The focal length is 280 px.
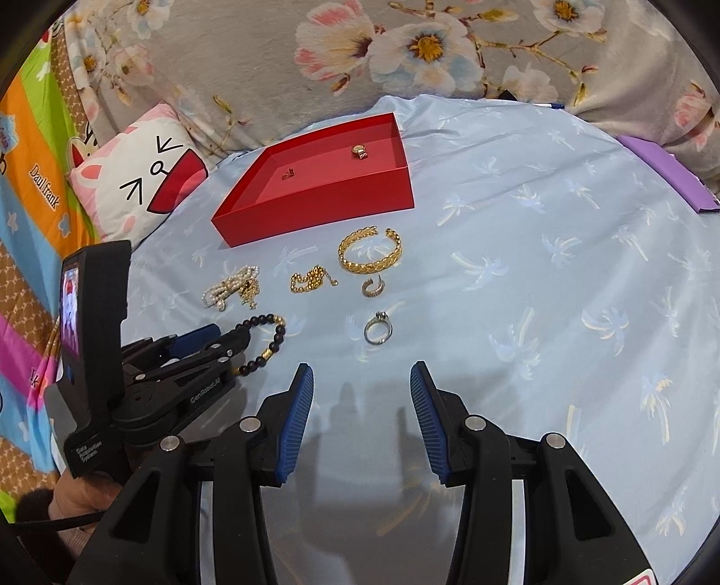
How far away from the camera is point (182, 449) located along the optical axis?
0.202 ft

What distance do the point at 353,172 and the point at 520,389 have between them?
351 millimetres

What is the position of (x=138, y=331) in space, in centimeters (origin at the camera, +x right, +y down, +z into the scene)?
(-30.1, 3.9, 28.5)

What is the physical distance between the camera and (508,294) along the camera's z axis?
187 millimetres

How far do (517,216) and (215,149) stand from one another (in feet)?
2.48

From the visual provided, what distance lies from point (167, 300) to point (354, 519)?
1.103 ft

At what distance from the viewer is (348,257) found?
0.26 meters

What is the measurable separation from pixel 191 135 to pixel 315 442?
2.764 feet

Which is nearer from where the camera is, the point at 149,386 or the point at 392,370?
the point at 149,386

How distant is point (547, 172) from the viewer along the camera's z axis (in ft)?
0.89

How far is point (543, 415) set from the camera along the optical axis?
128 millimetres

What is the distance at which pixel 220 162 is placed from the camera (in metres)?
0.62

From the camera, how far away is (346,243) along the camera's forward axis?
26.9 cm

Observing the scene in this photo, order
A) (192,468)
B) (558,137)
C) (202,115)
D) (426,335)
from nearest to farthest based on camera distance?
(192,468) → (426,335) → (558,137) → (202,115)

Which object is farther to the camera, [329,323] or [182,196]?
[182,196]

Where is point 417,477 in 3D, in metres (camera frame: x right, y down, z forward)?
(0.030, 0.096, 0.130)

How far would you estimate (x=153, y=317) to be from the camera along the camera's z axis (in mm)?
291
